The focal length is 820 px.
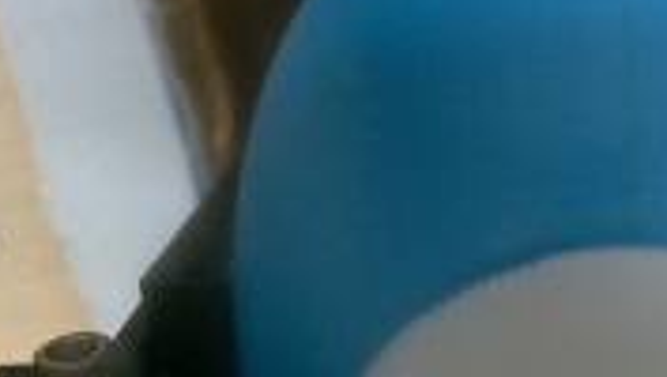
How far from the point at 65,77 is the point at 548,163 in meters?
0.26

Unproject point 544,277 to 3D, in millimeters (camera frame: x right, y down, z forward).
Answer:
(18, 8, 69)

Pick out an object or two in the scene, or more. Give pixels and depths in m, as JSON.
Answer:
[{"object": "bottle", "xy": [601, 137], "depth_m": 0.072}]

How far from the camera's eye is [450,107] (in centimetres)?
7.6

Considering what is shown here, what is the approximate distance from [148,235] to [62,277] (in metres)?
0.05

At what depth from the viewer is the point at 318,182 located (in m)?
0.08

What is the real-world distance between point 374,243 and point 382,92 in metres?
0.01

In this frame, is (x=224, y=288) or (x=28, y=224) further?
(x=28, y=224)

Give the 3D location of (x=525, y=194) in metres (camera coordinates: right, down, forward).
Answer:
(0.018, 0.001, 0.073)

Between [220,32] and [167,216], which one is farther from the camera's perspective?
[167,216]

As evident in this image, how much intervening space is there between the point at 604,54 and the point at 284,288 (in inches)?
1.55

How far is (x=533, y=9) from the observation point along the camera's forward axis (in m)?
0.07

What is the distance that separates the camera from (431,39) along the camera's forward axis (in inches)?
3.03

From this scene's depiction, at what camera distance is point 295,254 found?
0.09 m

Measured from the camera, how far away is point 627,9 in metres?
0.07

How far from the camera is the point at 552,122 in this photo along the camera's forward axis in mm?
73

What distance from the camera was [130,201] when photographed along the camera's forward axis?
1.029ft

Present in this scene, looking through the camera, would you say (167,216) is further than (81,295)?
No
